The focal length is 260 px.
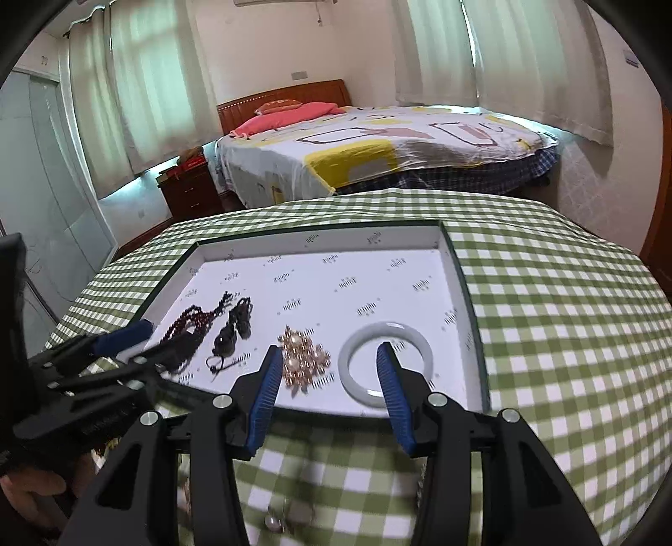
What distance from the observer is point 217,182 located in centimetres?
210.0

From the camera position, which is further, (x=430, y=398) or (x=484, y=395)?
(x=484, y=395)

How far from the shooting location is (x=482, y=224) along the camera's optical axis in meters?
0.286

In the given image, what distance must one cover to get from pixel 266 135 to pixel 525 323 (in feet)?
5.219

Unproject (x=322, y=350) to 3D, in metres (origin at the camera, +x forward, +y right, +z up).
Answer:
(0.193, -0.004, -0.048)

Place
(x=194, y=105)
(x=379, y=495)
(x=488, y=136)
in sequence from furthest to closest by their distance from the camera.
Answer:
(x=194, y=105) > (x=488, y=136) > (x=379, y=495)

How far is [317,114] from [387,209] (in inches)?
74.15

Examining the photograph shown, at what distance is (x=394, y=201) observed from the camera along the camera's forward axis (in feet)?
1.403

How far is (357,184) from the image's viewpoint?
1.719ft

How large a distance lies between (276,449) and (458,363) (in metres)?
0.142

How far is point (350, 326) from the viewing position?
215 mm

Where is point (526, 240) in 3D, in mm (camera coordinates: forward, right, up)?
(254, 254, 61)

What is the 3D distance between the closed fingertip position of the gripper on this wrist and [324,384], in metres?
0.059

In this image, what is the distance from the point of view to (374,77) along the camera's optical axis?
1.773 m

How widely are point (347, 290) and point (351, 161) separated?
1.199 ft

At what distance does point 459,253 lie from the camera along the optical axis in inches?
10.25

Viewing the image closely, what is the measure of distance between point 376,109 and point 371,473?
7.663 feet

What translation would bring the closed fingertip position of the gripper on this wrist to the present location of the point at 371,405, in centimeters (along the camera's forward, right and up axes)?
(2.8, 2.7, -4.1)

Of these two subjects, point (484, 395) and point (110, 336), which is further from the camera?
point (110, 336)

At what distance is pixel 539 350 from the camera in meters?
0.153

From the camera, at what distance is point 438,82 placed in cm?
119.5

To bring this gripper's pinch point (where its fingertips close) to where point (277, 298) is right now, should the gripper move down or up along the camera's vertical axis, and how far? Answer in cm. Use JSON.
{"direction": "up", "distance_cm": 2.6}

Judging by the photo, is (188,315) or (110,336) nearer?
(110,336)

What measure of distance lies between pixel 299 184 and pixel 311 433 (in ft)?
1.552

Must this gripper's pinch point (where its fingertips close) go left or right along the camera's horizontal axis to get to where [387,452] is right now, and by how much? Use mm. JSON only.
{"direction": "right", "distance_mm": 35}

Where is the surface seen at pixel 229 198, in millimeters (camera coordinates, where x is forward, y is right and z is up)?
(2188, -919, 842)

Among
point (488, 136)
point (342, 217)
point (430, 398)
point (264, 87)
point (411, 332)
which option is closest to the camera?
point (430, 398)
